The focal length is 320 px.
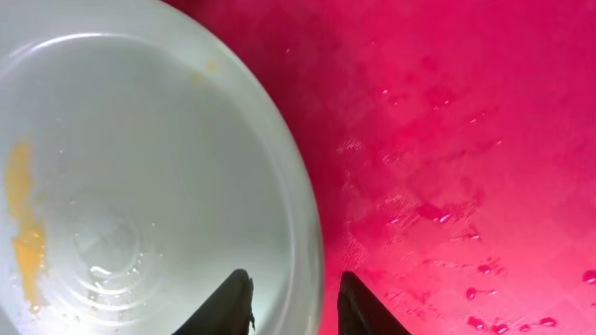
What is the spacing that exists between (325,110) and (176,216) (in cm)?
7.0

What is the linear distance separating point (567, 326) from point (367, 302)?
8.4 cm

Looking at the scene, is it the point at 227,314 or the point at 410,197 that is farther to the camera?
the point at 410,197

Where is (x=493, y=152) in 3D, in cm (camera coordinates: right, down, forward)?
(6.4, -0.5, 10.6)

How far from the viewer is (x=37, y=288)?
13.9 centimetres

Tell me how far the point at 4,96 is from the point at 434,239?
6.93 inches

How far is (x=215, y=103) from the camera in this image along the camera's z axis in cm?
11.4

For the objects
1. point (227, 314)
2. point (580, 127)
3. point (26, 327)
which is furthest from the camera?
point (26, 327)

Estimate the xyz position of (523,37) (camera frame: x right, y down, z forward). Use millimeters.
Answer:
(71, -41, 102)

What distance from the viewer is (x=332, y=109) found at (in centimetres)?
11.5

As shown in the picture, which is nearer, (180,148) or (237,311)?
(237,311)

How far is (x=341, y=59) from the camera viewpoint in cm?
11.2

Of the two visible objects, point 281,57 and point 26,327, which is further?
point 26,327

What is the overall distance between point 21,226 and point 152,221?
64 mm

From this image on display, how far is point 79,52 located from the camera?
0.391 ft

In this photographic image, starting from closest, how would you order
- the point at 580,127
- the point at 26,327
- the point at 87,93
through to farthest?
the point at 580,127 → the point at 87,93 → the point at 26,327

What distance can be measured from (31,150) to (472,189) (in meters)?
0.172

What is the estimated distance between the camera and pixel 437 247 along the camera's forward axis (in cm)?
11.2

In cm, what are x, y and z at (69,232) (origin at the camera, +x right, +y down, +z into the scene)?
(-9.8, 2.8, 13.4)

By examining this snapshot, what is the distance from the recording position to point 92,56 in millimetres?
119

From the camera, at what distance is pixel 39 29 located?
0.389ft

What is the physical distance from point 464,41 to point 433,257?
0.073 meters

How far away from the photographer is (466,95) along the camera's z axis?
4.19 inches
